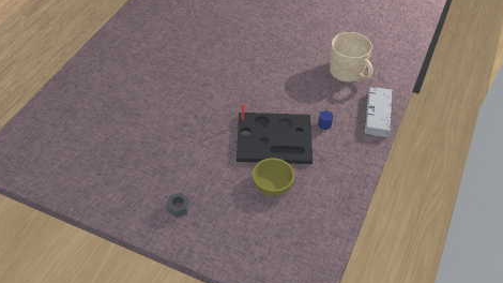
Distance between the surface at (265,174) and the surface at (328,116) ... 0.19 metres
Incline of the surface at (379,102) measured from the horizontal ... 0°
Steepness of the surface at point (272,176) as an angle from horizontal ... 0°
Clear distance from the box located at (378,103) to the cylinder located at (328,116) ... 0.07 metres
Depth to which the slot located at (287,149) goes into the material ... 0.01 metres
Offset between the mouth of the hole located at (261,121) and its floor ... 0.01 metres
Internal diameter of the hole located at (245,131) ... 0.02 metres
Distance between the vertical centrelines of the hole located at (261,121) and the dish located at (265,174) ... 0.15 metres
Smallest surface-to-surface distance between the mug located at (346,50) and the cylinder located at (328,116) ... 0.13 metres
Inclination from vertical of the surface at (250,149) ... 90°
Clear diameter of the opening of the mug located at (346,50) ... 0.09 metres
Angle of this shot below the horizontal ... 49°
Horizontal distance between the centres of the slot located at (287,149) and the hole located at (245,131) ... 0.10 metres
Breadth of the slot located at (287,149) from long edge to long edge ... 0.02 metres
